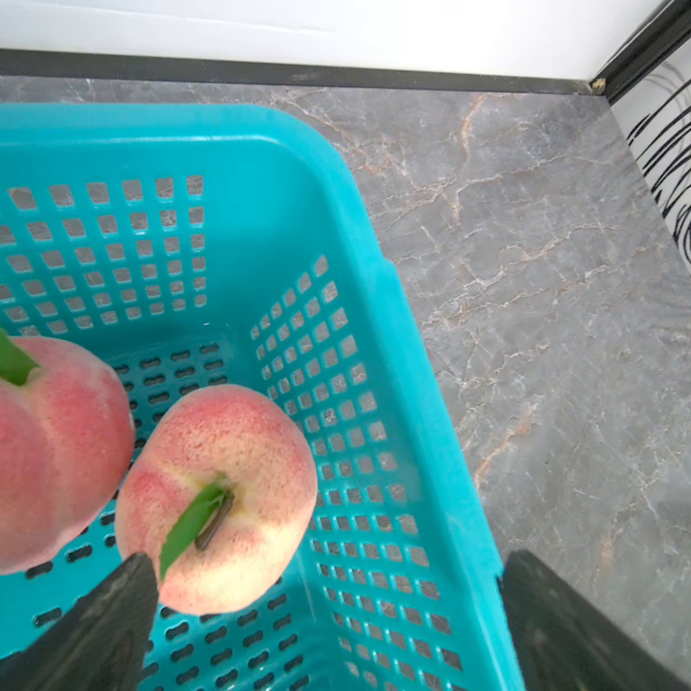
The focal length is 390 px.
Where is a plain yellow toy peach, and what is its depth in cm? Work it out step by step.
Location: (225, 433)
Opposite edges: (138, 457), (297, 547)
Apparent size = √((297 - 138)² + (547 - 457)²) = 183 px
Actual size ≈ 6.5 cm
Distance = focal length × actual size / apparent size = 390 × 6.5 / 183 = 13.9 cm
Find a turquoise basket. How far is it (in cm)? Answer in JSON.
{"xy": [160, 234], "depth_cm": 15.3}
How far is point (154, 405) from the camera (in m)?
0.195
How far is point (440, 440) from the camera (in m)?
0.129
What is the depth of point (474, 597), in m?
0.119
